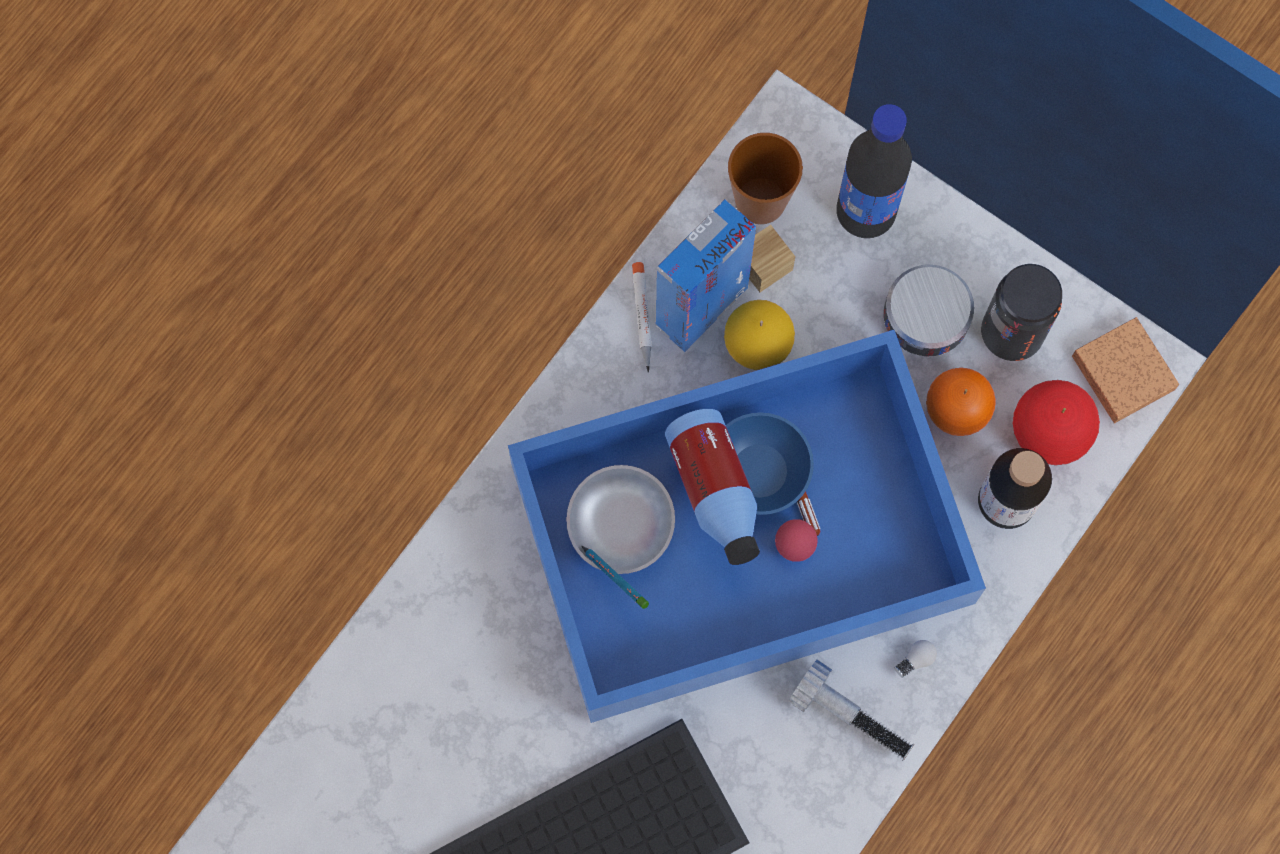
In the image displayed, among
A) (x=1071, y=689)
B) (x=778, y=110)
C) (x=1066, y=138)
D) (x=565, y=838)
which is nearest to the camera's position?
(x=565, y=838)

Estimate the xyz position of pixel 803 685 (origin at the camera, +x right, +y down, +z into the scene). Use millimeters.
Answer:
(150, 237, 2241)

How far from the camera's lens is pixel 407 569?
2.316 meters

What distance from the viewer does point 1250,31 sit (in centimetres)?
344.9

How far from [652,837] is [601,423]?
0.384 m

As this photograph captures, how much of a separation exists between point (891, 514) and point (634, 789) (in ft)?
1.180

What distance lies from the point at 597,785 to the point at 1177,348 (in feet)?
2.314

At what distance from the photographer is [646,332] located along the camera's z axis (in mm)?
2366

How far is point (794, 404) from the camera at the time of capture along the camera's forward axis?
2.356m

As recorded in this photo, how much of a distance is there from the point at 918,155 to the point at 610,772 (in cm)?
104.4

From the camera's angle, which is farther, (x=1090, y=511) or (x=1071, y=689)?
(x=1071, y=689)

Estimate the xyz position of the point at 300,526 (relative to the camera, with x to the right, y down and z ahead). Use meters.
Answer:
(-0.453, 0.133, 3.260)

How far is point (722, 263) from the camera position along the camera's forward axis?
2.219 m

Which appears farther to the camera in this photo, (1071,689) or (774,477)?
(1071,689)

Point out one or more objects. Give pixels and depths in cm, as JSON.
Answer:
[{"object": "box", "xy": [1125, 370], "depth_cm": 234.5}, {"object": "marker", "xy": [642, 311], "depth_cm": 237.2}]

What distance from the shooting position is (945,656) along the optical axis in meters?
2.294

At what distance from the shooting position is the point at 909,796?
3.166 m

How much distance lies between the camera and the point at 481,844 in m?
2.234
